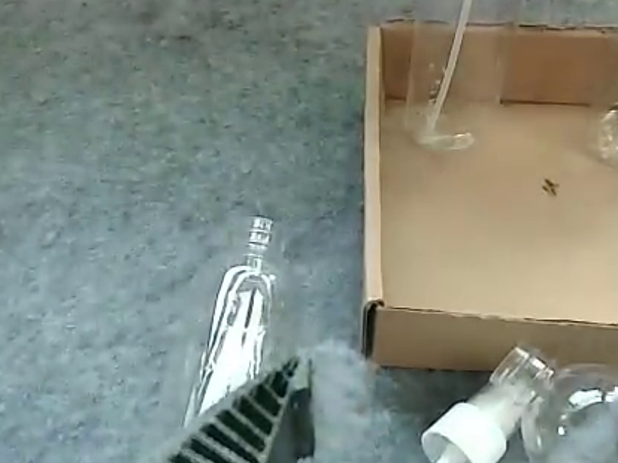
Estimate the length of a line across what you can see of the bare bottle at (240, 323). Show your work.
Physical size ~ 2.8 cm
Edges: (211, 316), (282, 334)
Size in the image = sqrt((282 - 211)**2 + (334 - 316)**2) = 73 px
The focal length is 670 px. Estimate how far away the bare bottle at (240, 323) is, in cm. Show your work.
Distance from the camera = focal length * physical size / size in the image = 670 * 2.8 / 73 = 25.7 cm
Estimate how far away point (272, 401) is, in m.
0.119
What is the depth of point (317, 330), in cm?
25.5
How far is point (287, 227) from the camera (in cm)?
28.4
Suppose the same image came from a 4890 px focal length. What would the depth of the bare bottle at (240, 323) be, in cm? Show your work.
Distance from the camera = focal length * physical size / size in the image = 4890 * 2.8 / 73 = 187.6 cm
